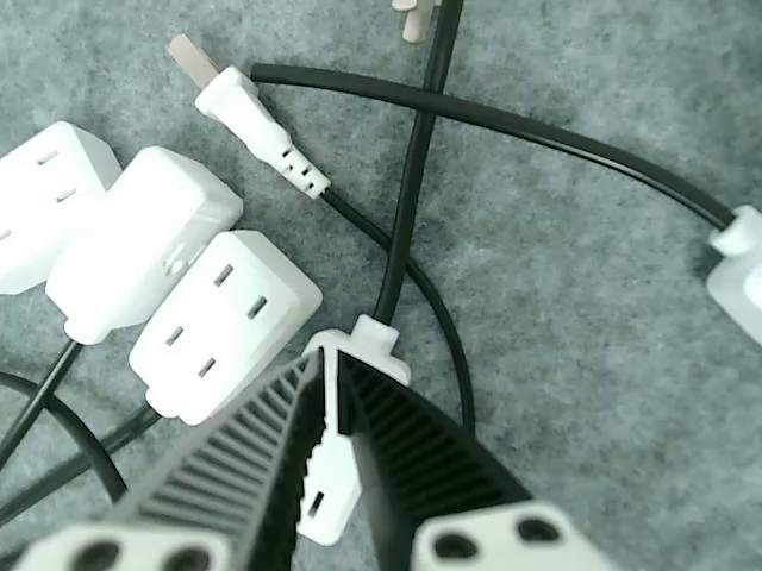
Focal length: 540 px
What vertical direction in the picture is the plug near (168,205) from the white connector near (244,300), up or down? Up.
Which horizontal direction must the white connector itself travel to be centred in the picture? Right.
